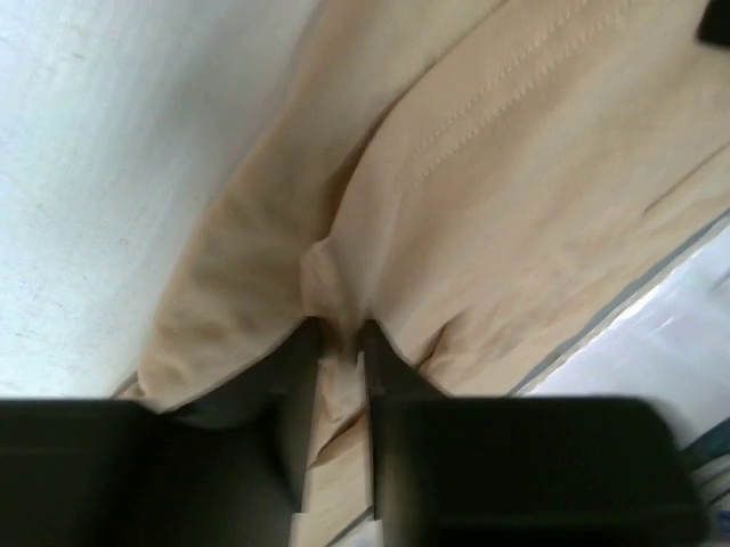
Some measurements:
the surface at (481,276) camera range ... 7.1 inches
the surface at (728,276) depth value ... 11.8 inches
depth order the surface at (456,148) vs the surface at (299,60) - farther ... The surface at (456,148)
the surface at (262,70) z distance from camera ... 4.3 inches
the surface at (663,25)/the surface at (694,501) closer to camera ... The surface at (694,501)
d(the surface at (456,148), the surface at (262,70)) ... 2.4 inches
